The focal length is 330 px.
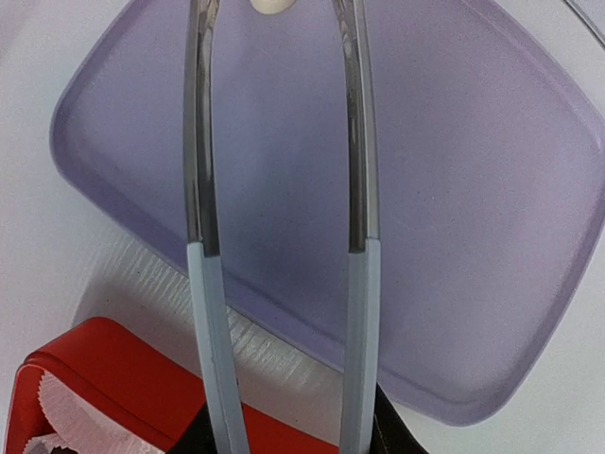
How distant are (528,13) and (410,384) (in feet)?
0.831

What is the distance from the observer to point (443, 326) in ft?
0.515

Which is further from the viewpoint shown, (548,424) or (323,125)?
(548,424)

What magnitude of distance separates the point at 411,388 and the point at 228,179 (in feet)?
0.487

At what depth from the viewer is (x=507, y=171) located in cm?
15.3

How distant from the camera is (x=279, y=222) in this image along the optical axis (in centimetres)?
15.1

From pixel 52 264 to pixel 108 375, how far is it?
8.1 centimetres

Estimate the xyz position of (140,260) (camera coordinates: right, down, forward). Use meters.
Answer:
(-0.079, 0.017, 0.152)

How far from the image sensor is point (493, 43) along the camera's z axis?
14.7 cm

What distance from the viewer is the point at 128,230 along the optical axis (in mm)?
142

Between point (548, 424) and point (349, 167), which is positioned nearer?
point (349, 167)

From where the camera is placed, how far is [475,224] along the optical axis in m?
0.154

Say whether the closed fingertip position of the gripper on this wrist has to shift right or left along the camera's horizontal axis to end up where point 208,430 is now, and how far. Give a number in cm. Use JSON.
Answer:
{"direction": "left", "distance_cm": 2.0}

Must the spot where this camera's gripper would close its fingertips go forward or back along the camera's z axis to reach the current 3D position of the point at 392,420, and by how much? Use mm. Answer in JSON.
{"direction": "back", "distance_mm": 26}

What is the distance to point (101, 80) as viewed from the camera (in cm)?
14.2

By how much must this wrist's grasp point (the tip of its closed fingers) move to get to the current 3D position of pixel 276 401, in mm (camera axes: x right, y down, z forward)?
(-10, 42, 65)

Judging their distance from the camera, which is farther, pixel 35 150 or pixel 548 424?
pixel 548 424

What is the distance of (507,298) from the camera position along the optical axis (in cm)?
15.7

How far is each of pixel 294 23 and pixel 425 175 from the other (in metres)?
0.102

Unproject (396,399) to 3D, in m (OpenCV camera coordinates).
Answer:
(0.057, 0.097, 0.159)

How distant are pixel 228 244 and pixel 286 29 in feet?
0.367

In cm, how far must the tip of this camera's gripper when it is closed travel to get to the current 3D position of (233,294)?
6.7

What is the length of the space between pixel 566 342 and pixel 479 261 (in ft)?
0.370

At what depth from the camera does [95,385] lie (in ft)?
0.338

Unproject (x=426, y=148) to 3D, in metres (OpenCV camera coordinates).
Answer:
(0.066, -0.039, 0.151)
